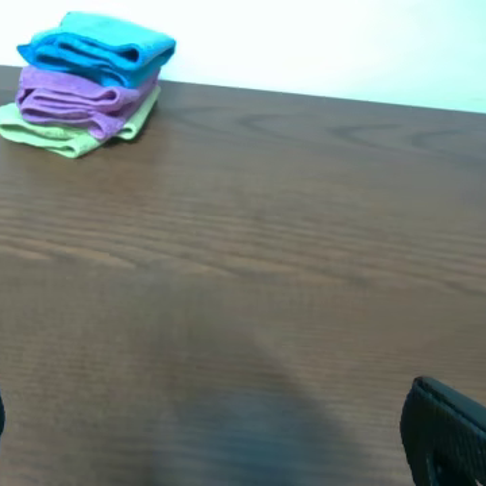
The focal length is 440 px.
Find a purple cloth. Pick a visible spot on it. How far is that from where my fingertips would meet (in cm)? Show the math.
Where the fingertips would meet: pixel (194, 399), depth ≈ 9.5 cm
Purple cloth: pixel (58, 99), depth ≈ 41.0 cm
Ahead = object depth - fingertip depth = 41.0 - 9.5 = 31.5 cm
Right of the fingertips ≈ -13.0 cm
Down from the fingertips ≈ -17.0 cm
Straight-line distance = √(ahead² + right² + down²) = √(31.5² + (-13.0)² + (-17.0)²) = 38.1 cm
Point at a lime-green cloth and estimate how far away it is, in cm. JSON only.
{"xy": [68, 141], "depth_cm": 42.1}
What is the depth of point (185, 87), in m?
0.58
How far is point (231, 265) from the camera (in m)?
0.34
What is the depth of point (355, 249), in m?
0.36
